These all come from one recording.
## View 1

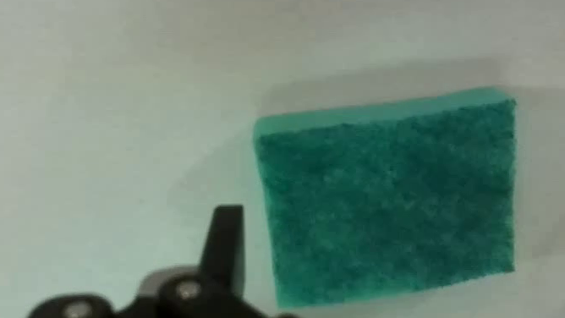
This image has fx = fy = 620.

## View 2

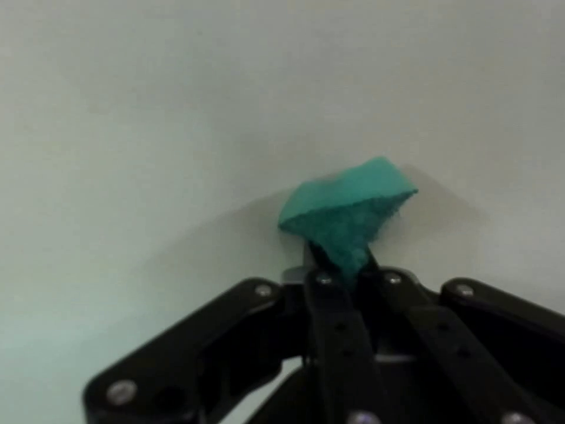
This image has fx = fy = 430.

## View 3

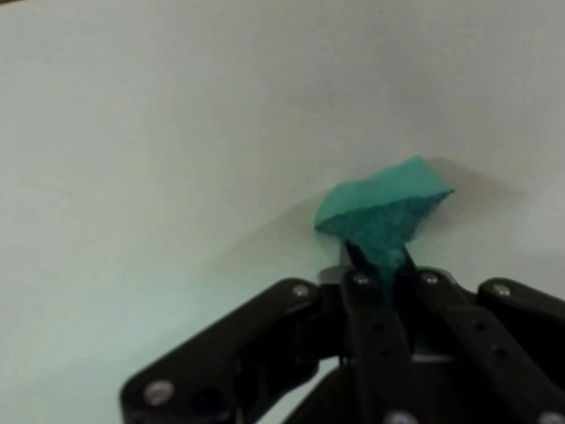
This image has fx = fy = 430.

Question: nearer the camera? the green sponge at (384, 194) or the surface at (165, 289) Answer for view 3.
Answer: The green sponge at (384, 194).

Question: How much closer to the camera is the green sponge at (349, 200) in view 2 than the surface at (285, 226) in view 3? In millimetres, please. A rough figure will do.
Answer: 25 millimetres.

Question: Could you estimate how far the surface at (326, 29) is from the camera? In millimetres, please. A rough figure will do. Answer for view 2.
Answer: 163 millimetres.

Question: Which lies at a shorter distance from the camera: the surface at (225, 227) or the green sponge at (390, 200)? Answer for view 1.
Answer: The surface at (225, 227).

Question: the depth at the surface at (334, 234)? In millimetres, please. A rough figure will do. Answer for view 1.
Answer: 197 millimetres.

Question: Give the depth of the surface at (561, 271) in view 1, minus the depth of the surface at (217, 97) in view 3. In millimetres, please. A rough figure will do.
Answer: 76 millimetres.

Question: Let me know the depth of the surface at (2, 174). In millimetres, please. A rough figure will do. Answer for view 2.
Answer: 149 millimetres.

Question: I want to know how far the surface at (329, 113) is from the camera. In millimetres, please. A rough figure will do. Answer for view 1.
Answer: 203 millimetres.

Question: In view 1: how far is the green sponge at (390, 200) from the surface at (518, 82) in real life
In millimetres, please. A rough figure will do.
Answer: 62 millimetres.

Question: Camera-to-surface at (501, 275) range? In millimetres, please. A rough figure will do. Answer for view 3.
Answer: 185 millimetres.

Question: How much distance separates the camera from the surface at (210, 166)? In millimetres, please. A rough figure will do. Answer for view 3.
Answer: 163 millimetres.

